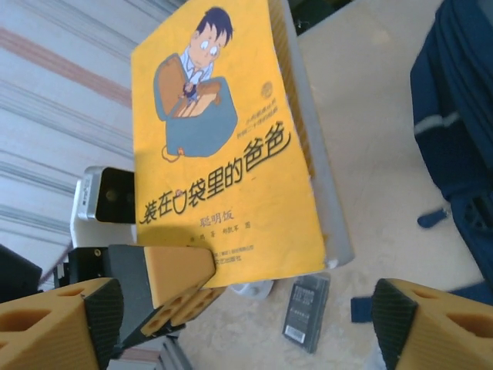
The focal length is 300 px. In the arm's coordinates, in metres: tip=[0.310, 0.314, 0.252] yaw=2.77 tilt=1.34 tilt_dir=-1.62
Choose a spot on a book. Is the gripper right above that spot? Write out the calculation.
Book: at (223, 146)
Where the gripper would land: right of the picture
Error right in the picture ≈ -0.035 m
Error up in the picture ≈ 0.102 m
Picture right, in the arm's axes = (cos(yaw), sin(yaw)) = (cos(2.77), sin(2.77)) = (-0.932, 0.363)
Picture up, in the arm's axes = (-sin(yaw), cos(yaw)) = (-0.363, -0.932)
Move = error right × picture right + error up × picture up = -0.035 × (-0.932, 0.363) + 0.102 × (-0.363, -0.932) = (-0.004, -0.108) m
Target = tip + move = (0.310, 0.314) + (-0.004, -0.108) = (0.306, 0.206) m
Length of the move = √((-0.004)² + (-0.108)²) = 0.108 m
Lined up (within 0.02 m)? 0.108 ≥ 0.02, so no
